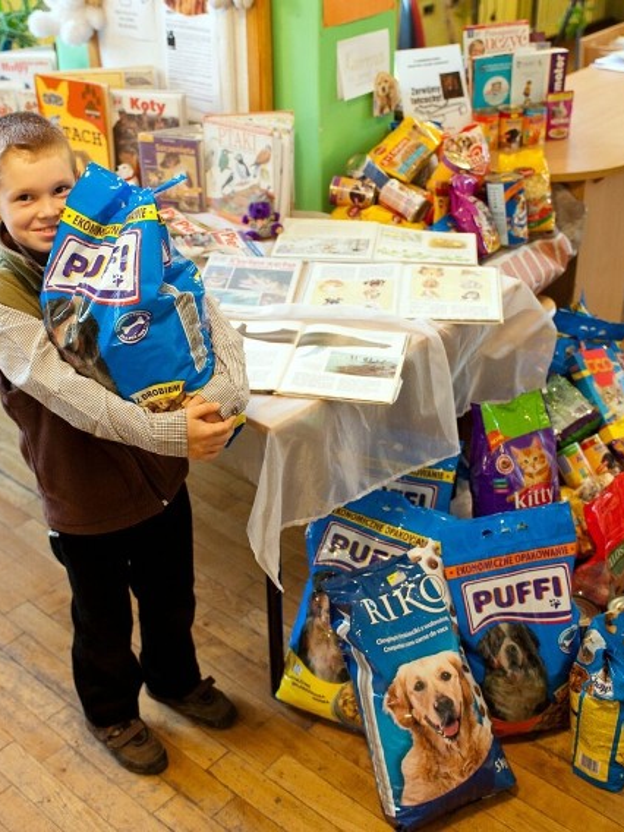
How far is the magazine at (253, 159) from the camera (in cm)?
250.6
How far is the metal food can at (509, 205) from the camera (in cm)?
254.0
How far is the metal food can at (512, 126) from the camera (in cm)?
291.8
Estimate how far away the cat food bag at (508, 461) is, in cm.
233.4
